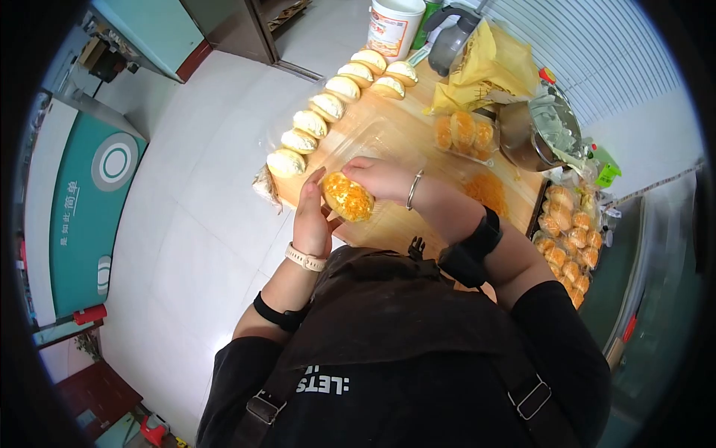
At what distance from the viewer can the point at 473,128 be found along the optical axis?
471 millimetres

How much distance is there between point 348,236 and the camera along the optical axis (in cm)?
54.0

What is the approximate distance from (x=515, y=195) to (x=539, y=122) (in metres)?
0.257

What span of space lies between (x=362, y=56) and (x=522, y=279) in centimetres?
62.4

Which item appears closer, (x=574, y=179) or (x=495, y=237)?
(x=495, y=237)

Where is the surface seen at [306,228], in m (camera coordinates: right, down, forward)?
(-0.076, 0.011, 0.306)

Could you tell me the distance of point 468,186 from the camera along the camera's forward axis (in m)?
0.559

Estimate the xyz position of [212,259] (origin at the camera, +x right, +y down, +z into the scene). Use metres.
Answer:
(-1.003, 0.255, 1.273)

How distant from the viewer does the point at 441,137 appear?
512 millimetres

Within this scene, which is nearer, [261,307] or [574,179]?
[261,307]

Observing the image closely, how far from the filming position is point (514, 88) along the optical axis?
32.6 centimetres

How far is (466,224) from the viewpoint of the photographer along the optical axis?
0.274 m

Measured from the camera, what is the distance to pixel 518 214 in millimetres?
572

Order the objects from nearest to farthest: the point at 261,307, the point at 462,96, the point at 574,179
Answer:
the point at 261,307
the point at 462,96
the point at 574,179

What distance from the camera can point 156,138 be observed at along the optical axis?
3.350 feet

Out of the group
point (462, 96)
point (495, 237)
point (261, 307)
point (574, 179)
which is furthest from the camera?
point (574, 179)

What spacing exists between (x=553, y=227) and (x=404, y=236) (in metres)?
0.492

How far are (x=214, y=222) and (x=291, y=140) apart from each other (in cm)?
108.6

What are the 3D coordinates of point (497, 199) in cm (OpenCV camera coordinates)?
(37.3, -5.9, 55.7)

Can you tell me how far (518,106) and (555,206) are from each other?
1.061 feet

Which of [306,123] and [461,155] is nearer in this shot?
[306,123]

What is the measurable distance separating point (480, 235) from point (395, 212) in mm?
312

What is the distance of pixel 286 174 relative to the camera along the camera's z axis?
1.664 feet
